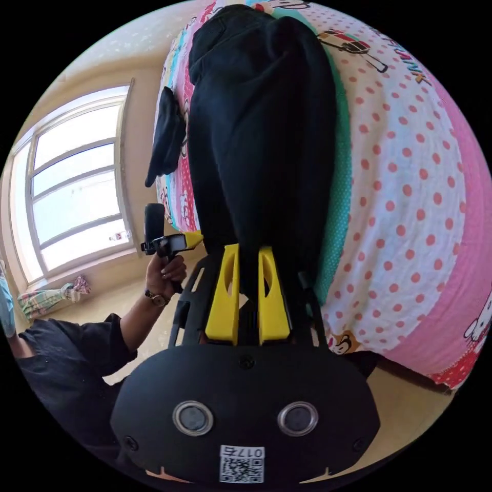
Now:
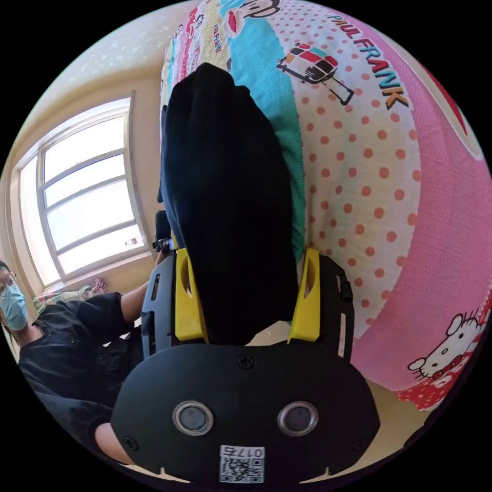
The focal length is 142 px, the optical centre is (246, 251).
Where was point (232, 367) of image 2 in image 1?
on the gripper
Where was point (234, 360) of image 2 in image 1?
on the gripper
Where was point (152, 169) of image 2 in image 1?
[142, 161]
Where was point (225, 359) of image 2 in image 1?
on the gripper
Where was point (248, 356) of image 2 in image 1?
on the gripper
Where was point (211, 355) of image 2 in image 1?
on the gripper
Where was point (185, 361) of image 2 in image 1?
on the gripper
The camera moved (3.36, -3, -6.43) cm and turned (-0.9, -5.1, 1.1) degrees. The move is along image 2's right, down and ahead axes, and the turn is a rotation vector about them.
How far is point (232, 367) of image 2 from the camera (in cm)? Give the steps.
Match in image 1: it moves with the camera, so can't triangulate
Depth by eye ≈ 4.3 cm
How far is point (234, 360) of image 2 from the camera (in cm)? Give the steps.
Match in image 1: it moves with the camera, so can't triangulate
Depth by eye ≈ 4.5 cm
